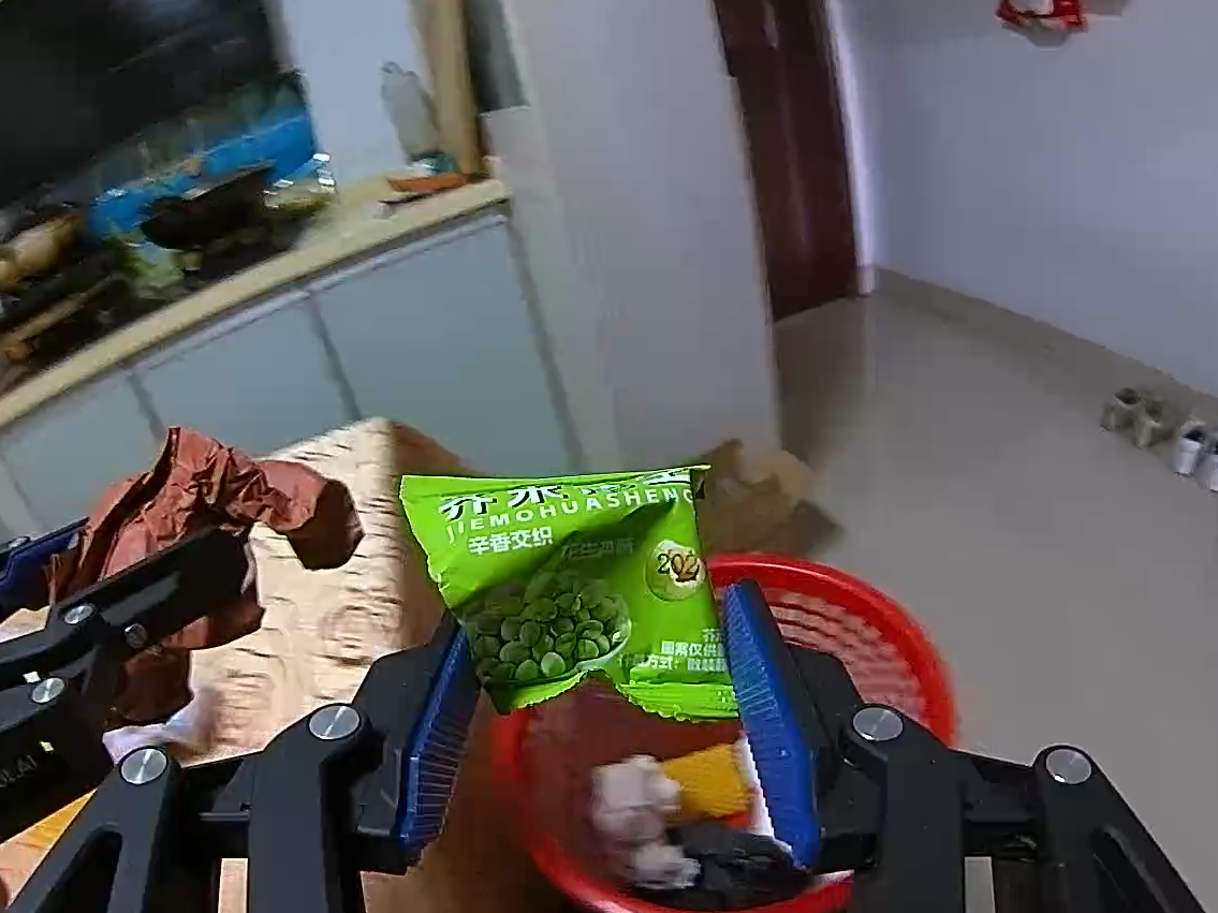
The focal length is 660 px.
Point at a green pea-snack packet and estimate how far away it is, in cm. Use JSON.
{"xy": [568, 578], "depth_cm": 11.1}
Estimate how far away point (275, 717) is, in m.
0.303
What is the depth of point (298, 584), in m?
0.401
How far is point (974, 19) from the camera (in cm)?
136.9
